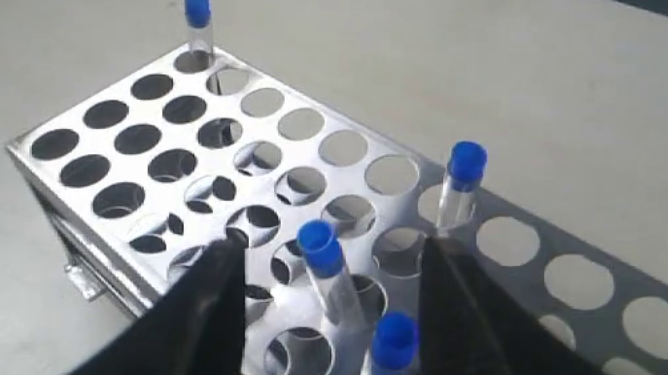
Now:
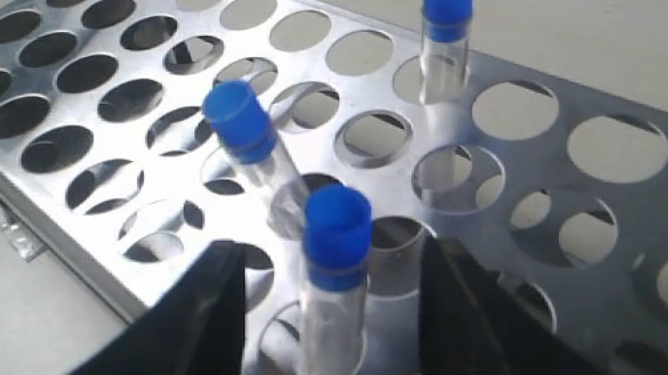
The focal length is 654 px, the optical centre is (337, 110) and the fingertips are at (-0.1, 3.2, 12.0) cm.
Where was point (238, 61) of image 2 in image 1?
[295, 169]
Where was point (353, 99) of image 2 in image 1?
[386, 215]
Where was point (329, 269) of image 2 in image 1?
[385, 368]
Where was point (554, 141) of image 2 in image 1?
[535, 271]
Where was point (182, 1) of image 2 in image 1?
[246, 107]
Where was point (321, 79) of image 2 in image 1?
[361, 194]
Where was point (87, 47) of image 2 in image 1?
[169, 140]
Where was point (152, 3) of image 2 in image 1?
[220, 105]
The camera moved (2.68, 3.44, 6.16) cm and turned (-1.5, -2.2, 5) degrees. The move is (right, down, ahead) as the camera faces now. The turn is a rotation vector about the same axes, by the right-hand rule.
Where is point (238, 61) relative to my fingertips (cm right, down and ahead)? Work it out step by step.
Same point in image 1: (295, 169)
Lens distortion: small
Without the rotation = (295, 169) rotated by (1.5, 2.2, -5) degrees = (325, 154)
Disparity in y = 154 - 61 = 93 px
Pixels from centre = 154 - 110 = 44 px
Depth = (focal length × move down - pixels from centre × move ahead) / disparity = (654 × 3.44 - 44 × 6.16) / 93 = (2249.76 - 271.04) / 93 = 1978.72 / 93 = 21.3 cm
Right of the camera = (x - centre x) × depth / focal length = (238 - 337) × 21.3 / 654 = -3.2 cm
Down from the camera = (y - centre y) × depth / focal length = (61 - 110) × 21.3 / 654 = -1.6 cm
From the fingertips = (right, down, depth) - fingertips = (-3.2, -1.6, 21.3) - (-0.1, 3.2, 12.0) = (-3.1, -4.8, 9.3) cm
If I closed now, would that point be between the fingertips? no
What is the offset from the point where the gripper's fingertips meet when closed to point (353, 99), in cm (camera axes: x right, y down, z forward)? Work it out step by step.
Same point in image 1: (386, 215)
Lens distortion: small
Without the rotation = (386, 215) rotated by (1.5, 2.2, -5) degrees = (419, 192)
Disparity in y = 192 - 99 = 93 px
Pixels from centre = 192 - 110 = 82 px
Depth = (focal length × move down - pixels from centre × move ahead) / disparity = (654 × 3.44 - 82 × 6.16) / 93 = (2249.76 - 505.12) / 93 = 1744.64 / 93 = 18.8 cm
Right of the camera = (x - centre x) × depth / focal length = (353 - 337) × 18.8 / 654 = 0.5 cm
Down from the camera = (y - centre y) × depth / focal length = (99 - 110) × 18.8 / 654 = -0.3 cm
From the fingertips = (right, down, depth) - fingertips = (0.5, -0.3, 18.8) - (-0.1, 3.2, 12.0) = (0.6, -3.5, 6.8) cm
If I closed now, would that point be between the fingertips? no
